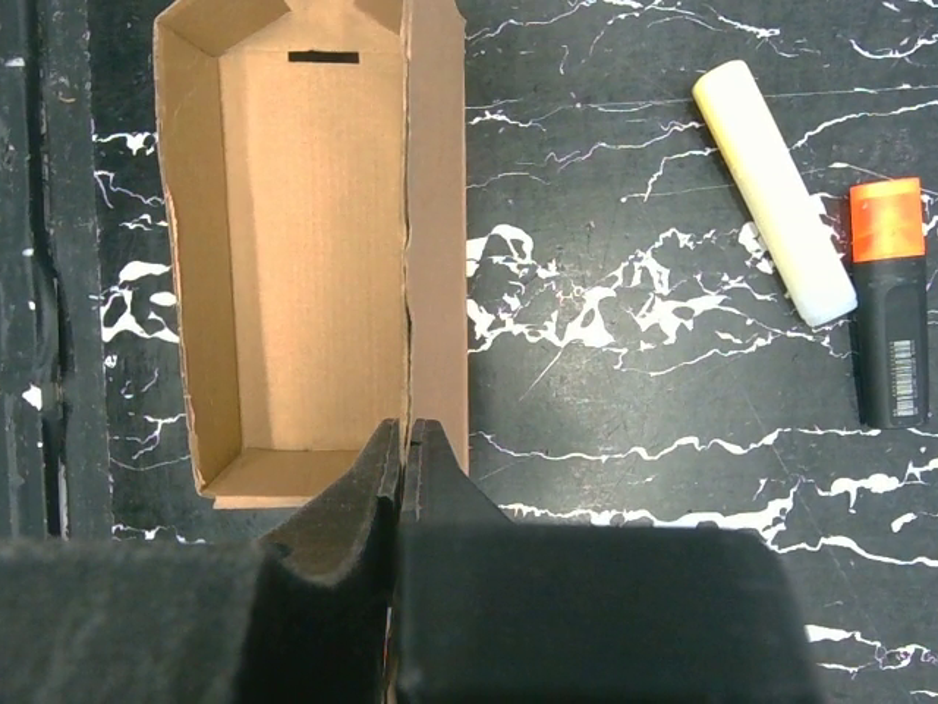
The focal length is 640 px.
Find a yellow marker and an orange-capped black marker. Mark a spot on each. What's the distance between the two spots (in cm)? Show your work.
Yellow marker: at (727, 96), depth ~ 26.6 cm
Orange-capped black marker: at (887, 216), depth ~ 26.3 cm
Offset in the image plane ~ 8.3 cm
Depth offset = 26.6 - 26.3 = 0.3 cm
Distance = sqrt(offset in the image plane**2 + depth offset**2) = sqrt(8.3**2 + 0.3**2) = 8.3 cm
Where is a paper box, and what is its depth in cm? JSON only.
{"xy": [309, 87], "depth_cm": 27.9}
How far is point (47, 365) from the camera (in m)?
0.326
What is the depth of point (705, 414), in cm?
28.9
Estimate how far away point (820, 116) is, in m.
0.279
